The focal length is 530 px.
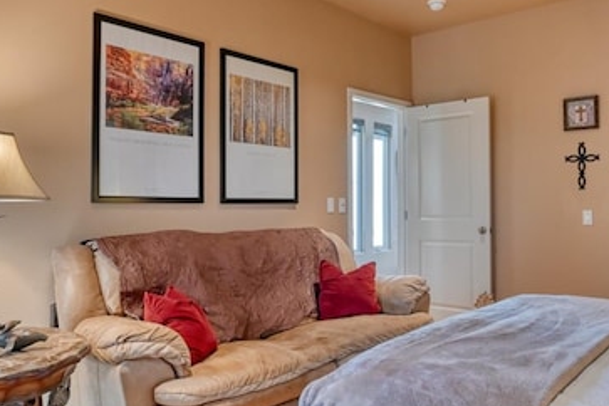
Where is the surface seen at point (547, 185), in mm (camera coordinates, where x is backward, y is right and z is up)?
(-4143, 1946, 141)

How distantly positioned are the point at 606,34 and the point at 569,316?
2.81 m

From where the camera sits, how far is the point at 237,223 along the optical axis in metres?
3.49

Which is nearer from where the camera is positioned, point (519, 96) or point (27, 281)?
point (27, 281)

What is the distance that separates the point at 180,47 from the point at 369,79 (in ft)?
6.15

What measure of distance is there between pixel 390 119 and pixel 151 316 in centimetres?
329

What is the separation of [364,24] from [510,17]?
3.98ft

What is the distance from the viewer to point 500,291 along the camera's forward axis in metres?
4.38

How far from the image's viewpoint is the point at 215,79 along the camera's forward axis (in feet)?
11.0

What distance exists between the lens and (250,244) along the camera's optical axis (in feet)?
10.4

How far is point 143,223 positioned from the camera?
3015mm

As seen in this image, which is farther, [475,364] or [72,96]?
[72,96]

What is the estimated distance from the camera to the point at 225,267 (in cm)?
292

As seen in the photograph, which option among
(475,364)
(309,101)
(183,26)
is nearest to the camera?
(475,364)

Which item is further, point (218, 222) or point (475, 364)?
point (218, 222)

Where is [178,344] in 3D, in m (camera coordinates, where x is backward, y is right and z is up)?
(-2.13, -0.48, -0.55)

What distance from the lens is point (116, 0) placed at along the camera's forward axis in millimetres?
2894

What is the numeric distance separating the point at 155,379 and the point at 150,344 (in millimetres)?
133

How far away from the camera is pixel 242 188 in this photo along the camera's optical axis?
350 centimetres

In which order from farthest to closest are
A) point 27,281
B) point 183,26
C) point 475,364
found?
point 183,26 → point 27,281 → point 475,364

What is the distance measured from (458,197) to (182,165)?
2.44 m

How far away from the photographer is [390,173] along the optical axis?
4991mm

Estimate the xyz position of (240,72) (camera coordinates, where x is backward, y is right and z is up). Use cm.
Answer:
(-349, -41, 84)
